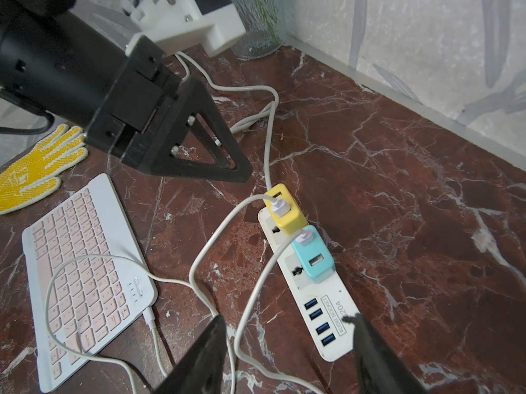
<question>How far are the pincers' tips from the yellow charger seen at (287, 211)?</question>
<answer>11.5 cm.</answer>
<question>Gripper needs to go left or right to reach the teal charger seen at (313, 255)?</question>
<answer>Right.</answer>
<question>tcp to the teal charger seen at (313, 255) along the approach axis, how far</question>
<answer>8.4 cm.</answer>
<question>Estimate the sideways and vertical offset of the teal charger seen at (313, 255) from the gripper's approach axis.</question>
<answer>Right: 2.0 cm / down: 3.5 cm.</answer>
